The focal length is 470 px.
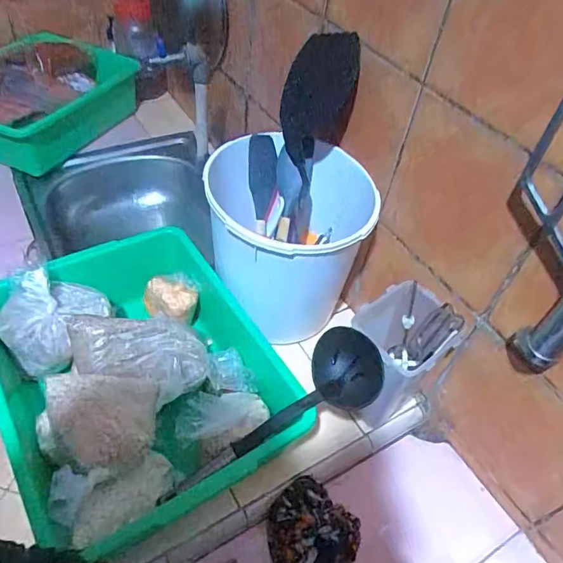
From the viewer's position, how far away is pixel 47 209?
1087mm

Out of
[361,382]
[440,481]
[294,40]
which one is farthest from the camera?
[294,40]

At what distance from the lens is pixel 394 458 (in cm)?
69.1

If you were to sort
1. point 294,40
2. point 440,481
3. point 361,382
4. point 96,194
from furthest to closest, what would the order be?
point 96,194 > point 294,40 > point 440,481 > point 361,382

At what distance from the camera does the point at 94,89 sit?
1.188m

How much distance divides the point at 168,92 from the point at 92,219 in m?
0.409

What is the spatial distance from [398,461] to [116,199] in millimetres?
883

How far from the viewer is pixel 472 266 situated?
0.566 metres

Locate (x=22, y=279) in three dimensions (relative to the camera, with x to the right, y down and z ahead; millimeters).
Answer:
(-348, -2, 632)

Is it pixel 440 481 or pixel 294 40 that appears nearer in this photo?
pixel 440 481

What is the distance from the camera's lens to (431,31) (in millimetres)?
522

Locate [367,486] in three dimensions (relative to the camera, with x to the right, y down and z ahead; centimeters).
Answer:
(12.0, 28.7, 65.9)

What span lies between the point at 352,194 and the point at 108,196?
0.656 metres

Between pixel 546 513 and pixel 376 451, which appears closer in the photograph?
pixel 546 513

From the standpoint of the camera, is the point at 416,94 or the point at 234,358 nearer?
the point at 416,94

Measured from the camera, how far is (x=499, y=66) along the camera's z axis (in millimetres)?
474

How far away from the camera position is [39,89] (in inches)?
42.20

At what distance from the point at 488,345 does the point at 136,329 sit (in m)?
0.438

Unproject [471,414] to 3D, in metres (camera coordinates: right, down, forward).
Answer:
(0.263, 0.185, 0.652)

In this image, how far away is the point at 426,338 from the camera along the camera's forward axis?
634 mm

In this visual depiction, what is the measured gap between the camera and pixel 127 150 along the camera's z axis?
3.852ft

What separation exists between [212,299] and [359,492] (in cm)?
35.6

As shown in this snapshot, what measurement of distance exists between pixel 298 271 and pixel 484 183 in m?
0.295
